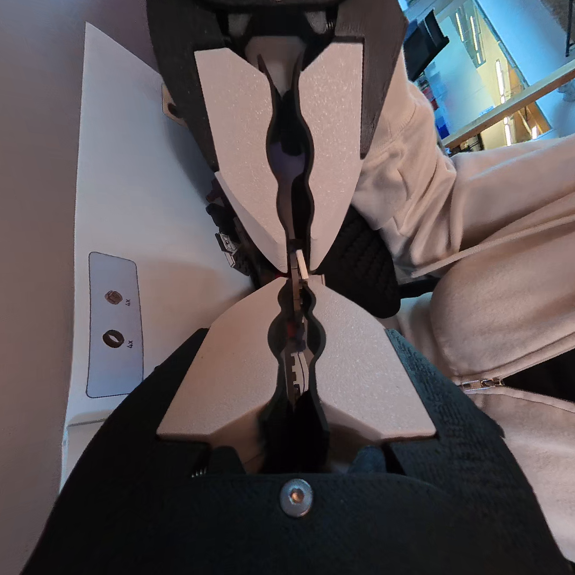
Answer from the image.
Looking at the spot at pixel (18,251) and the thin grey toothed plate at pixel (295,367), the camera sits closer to the spot at pixel (18,251).
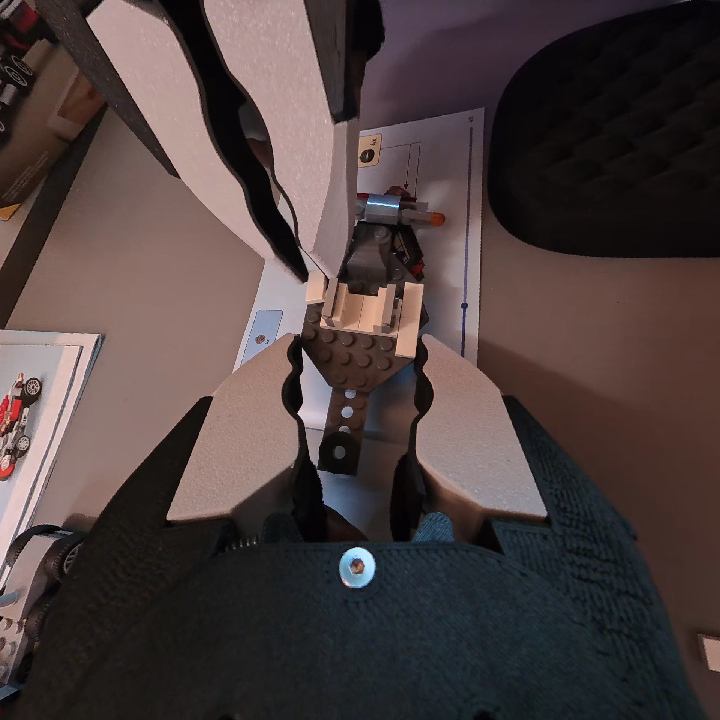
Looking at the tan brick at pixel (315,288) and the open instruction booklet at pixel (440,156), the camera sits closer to the tan brick.
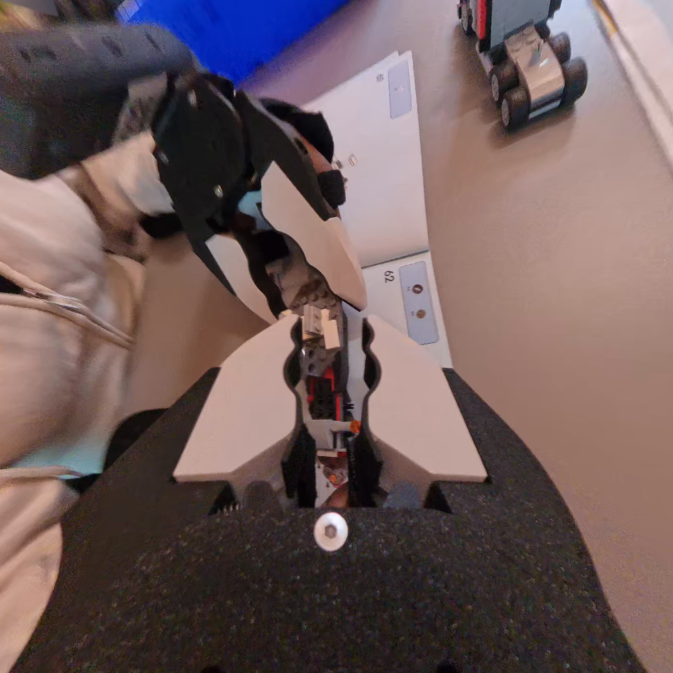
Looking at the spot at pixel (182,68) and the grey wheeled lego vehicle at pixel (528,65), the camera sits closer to the spot at pixel (182,68).
